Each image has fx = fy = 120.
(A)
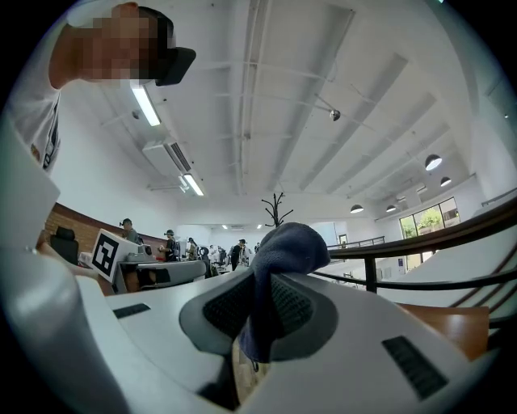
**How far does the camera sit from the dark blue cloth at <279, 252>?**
Maybe 0.10 m.

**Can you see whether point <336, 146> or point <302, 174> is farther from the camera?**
Point <302, 174> is the more distant one.

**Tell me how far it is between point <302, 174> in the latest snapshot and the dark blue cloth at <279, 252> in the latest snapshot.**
Estimated: 5.65 m.

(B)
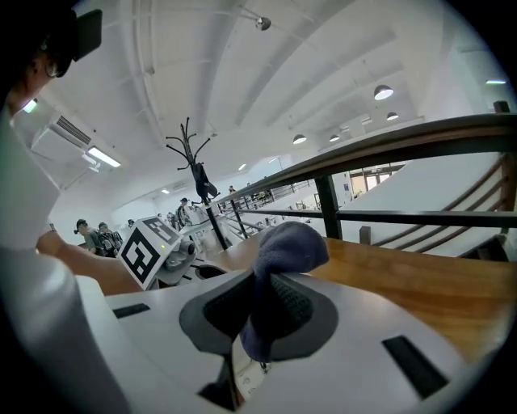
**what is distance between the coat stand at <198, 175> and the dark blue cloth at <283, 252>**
Best guess: 1.01 m.

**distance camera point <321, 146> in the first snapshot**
I'd estimate 3.76 m.

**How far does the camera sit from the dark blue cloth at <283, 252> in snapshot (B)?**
That's 0.10 m.

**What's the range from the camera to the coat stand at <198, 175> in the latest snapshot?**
The camera is 0.91 m from the coat stand at <198, 175> in the latest snapshot.

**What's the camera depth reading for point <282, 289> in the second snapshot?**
Maybe 0.08 m.

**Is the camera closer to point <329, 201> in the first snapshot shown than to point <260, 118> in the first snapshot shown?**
No

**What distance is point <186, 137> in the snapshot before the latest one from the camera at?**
I'd estimate 2.99 m.

